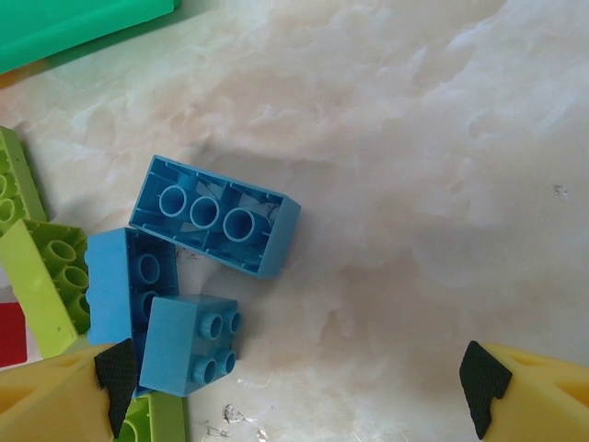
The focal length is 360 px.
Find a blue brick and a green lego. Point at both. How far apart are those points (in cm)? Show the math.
Blue brick: pixel (237, 223), depth ~ 14.0 cm
Green lego: pixel (154, 419), depth ~ 13.4 cm
Gap across the image ~ 8.0 cm
Depth gap = 14.0 - 13.4 = 0.6 cm
Total distance = sqrt(gap across the image**2 + depth gap**2) = sqrt(8.0**2 + 0.6**2) = 8.0 cm
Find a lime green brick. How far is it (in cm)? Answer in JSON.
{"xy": [41, 253], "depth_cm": 16.1}
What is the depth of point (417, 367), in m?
0.130
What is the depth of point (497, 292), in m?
0.126
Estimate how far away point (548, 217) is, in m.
0.125
